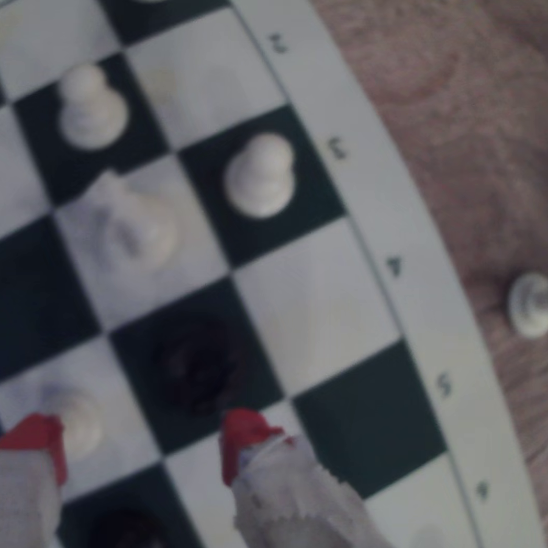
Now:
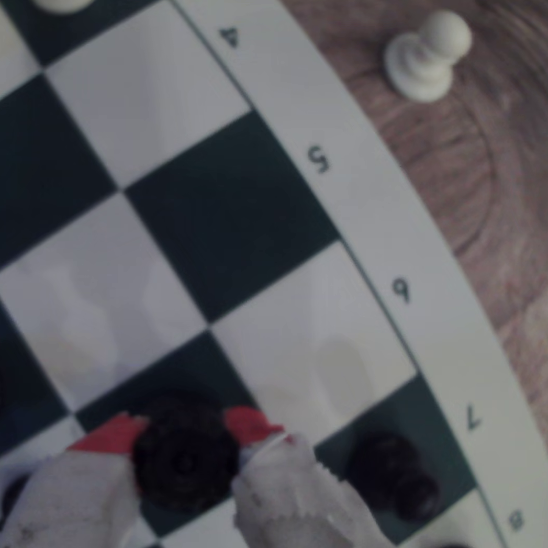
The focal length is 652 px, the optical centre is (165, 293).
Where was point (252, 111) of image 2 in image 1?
[401, 339]
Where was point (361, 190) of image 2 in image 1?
[471, 411]
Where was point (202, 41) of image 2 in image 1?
[371, 266]
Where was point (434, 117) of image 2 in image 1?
[534, 349]
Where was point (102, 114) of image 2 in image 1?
[280, 325]
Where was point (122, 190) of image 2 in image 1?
[289, 396]
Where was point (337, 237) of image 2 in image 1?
[445, 450]
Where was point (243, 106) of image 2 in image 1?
[394, 333]
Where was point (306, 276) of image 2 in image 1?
[418, 478]
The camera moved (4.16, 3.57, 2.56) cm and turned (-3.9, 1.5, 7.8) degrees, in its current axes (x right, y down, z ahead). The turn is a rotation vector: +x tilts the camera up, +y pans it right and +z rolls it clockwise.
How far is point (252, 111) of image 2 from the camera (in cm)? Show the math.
In image 1: (401, 339)
Lens distortion: too large to triangulate
Estimated depth: about 14.8 cm
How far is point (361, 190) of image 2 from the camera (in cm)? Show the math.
In image 1: (471, 411)
Lens distortion: too large to triangulate
Estimated depth: about 14.7 cm
